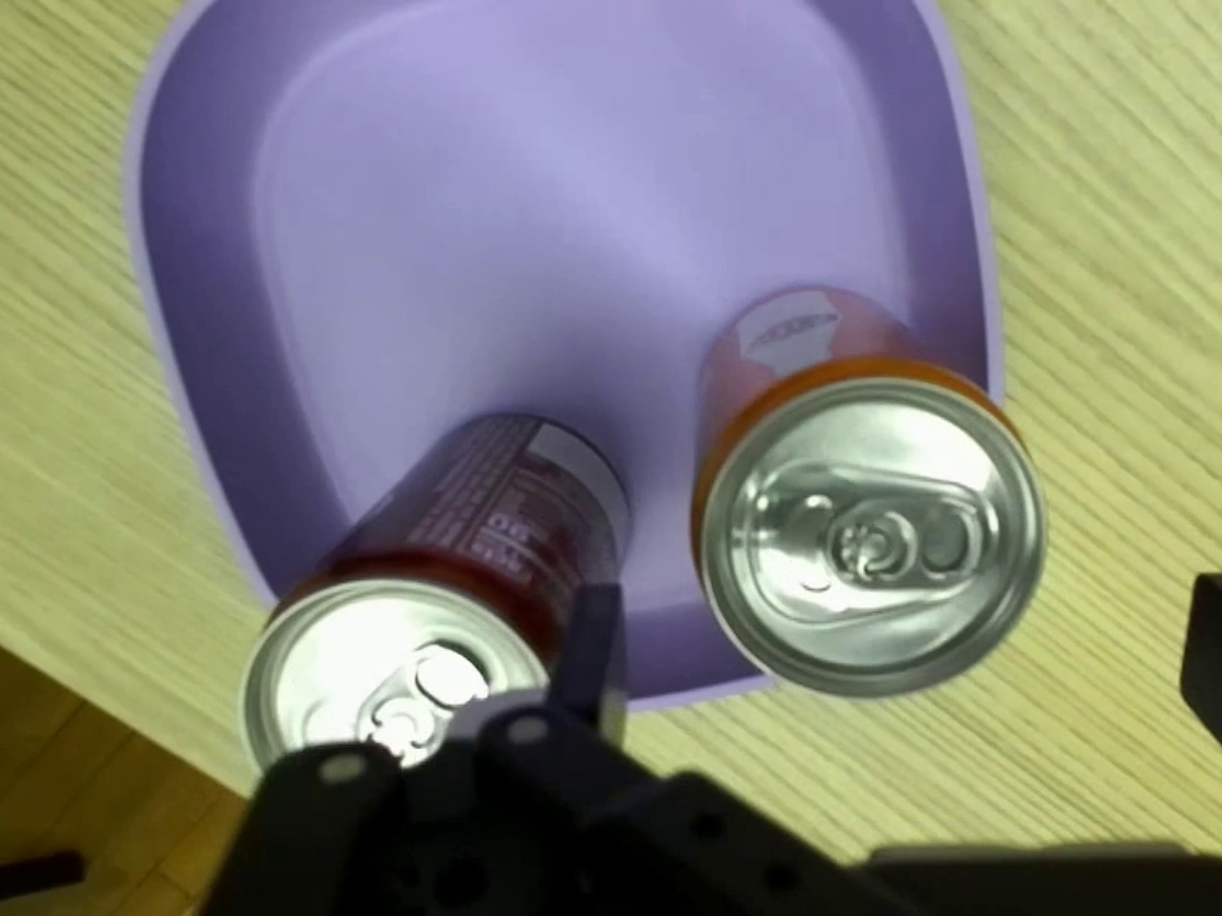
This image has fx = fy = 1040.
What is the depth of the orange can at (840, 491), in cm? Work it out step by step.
Actual size ≈ 5.3 cm
Opposite edges: (695, 480), (1042, 507)
Apparent size = √((1042 − 695)² + (507 − 480)²) = 348 px
Depth = focal length × actual size / apparent size = 1040 × 5.3 / 348 = 15.8 cm
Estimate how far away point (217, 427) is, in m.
0.244
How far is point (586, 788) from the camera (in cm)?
10.2
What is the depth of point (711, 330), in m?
0.257
